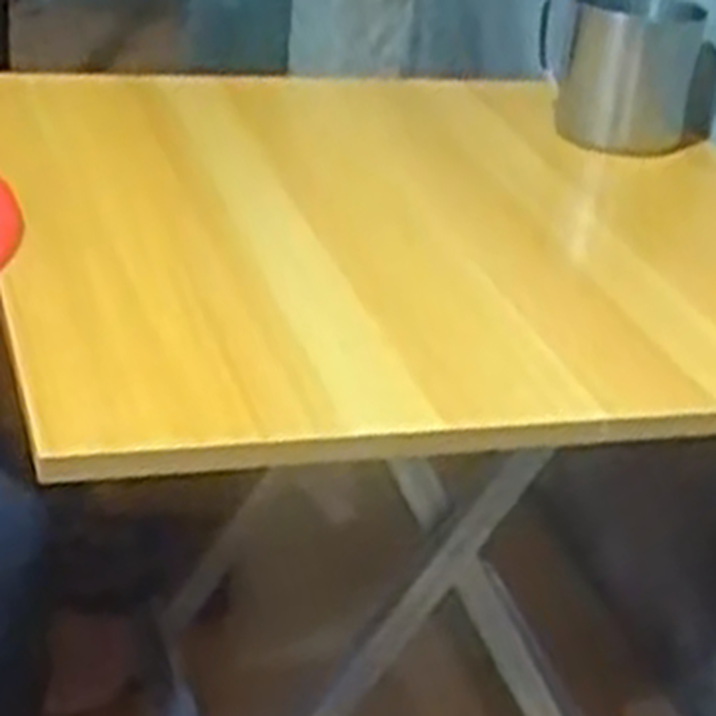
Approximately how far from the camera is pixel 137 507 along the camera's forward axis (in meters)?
1.382

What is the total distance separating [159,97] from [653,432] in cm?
59.6

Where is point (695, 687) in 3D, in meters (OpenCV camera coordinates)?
(0.309, 0.301, 1.389)

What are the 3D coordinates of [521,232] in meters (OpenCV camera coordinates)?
(0.145, -0.112, 1.378)

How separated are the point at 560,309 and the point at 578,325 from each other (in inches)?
0.84

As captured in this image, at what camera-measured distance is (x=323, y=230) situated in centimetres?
135.9

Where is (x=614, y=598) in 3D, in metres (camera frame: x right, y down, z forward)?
(0.249, 0.234, 1.485)

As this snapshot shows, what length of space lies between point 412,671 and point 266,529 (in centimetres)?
20.4

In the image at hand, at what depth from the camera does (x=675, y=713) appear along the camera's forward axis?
55.68 inches

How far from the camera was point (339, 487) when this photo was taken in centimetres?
137.1

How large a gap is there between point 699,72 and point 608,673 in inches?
24.05

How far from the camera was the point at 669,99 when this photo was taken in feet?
4.051

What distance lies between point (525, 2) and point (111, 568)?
0.721 metres

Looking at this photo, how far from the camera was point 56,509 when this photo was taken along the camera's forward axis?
4.468ft

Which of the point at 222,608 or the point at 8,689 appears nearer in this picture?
the point at 8,689

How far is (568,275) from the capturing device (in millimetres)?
1355

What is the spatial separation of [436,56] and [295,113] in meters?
0.505

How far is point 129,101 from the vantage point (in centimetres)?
126.4

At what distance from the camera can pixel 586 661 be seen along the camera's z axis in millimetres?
1529
